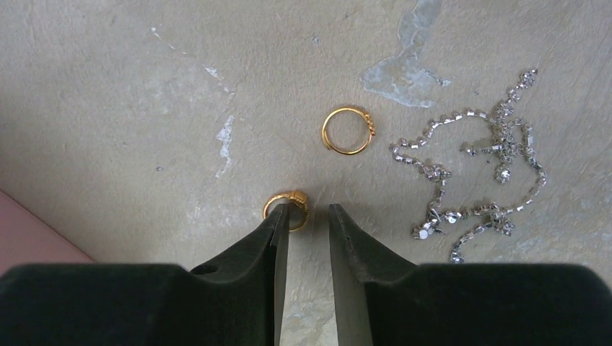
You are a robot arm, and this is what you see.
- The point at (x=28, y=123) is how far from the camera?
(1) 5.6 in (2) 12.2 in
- 1
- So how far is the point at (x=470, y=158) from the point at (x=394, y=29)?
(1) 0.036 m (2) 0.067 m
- 2
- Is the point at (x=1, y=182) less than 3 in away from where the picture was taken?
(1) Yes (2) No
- 2
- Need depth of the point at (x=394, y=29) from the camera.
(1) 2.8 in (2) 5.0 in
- 2
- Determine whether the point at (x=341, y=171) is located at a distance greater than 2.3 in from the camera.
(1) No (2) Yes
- 2
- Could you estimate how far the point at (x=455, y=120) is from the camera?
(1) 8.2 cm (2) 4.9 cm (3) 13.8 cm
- 3
